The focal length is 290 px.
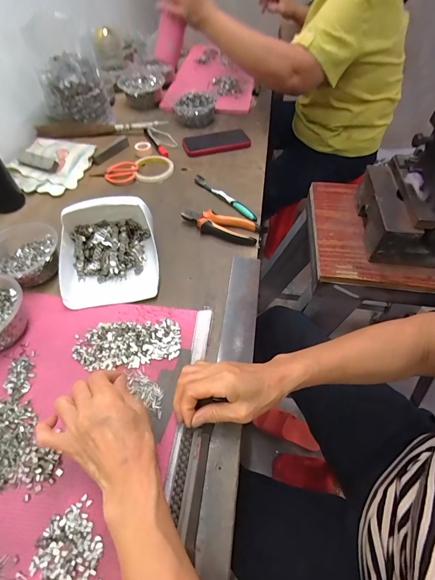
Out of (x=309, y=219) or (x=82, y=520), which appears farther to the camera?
(x=309, y=219)

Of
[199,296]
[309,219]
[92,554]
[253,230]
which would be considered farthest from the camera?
[309,219]

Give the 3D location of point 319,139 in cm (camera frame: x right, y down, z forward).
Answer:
(35.3, -51.9, 101.5)

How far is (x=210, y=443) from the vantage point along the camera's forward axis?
353 mm

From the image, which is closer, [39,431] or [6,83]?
[39,431]

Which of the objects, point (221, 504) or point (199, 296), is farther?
point (199, 296)

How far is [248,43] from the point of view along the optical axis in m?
0.69

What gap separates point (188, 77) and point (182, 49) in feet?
0.29

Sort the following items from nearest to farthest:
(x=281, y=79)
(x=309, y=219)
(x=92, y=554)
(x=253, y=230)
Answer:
(x=92, y=554) < (x=253, y=230) < (x=309, y=219) < (x=281, y=79)

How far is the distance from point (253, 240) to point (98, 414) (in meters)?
0.38

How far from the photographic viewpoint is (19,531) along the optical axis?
0.971 ft

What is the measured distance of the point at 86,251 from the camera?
0.50 meters

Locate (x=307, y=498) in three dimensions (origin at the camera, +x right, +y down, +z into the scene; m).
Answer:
(0.153, 0.353, 0.498)

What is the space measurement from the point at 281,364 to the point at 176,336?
0.501 feet

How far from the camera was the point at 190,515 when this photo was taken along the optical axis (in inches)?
11.81

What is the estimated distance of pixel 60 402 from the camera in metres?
0.30

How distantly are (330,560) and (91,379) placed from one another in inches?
15.33

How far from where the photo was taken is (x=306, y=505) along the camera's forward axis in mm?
479

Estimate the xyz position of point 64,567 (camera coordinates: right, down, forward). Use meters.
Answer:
(-0.145, 0.263, 0.278)

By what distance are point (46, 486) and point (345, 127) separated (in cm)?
113.2

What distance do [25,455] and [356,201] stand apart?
2.366 feet

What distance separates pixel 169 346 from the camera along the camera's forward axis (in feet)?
1.35

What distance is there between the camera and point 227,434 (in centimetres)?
35.8
